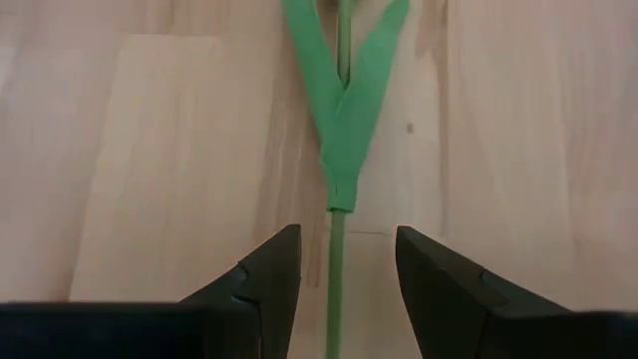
What is the true 3D distance from the spot at (568,52) to the spot at (14,170)? I need it in millimetres. Digits only.

247

Estimate how far the spot at (459,66) lies from the spot at (406,16) in the physical scene. I need it in millimetres. Digits only.

32

Could you estimate how far the spot at (618,83) is from the camera? I need it in millimetres. Digits only.

134

Tell me the distance from the viewpoint to the spot at (321,216). I need it in millimetres. Digits only.

134

